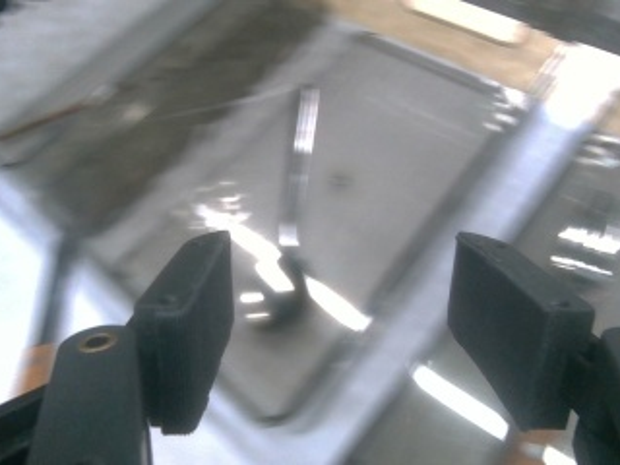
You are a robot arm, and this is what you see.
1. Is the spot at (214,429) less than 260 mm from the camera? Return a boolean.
true
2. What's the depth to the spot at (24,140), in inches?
~12.3 in
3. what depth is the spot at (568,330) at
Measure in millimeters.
~69 mm
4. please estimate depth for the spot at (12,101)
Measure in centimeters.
~32.2 cm
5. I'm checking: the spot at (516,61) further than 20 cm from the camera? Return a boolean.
true
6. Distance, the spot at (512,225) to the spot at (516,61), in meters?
~0.112 m
